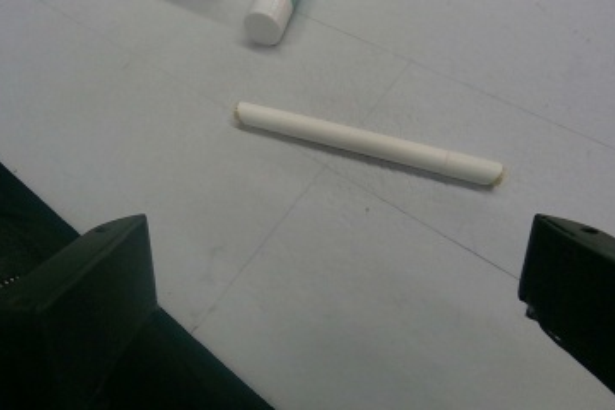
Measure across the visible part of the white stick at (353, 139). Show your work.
Physical span ~ 14.7 cm
Edges: (236, 110), (503, 177)
Span in pixels = sqrt((503 - 236)**2 + (177 - 110)**2) = 275 px
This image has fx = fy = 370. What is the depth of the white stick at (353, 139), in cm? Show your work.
Distance from the camera = focal length * physical span / span in pixels = 370 * 14.7 / 275 = 19.8 cm
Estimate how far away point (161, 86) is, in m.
0.244
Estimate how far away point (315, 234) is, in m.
0.190
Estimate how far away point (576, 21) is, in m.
0.236
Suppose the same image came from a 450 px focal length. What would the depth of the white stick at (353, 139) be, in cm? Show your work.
Distance from the camera = focal length * physical span / span in pixels = 450 * 14.7 / 275 = 24.1 cm
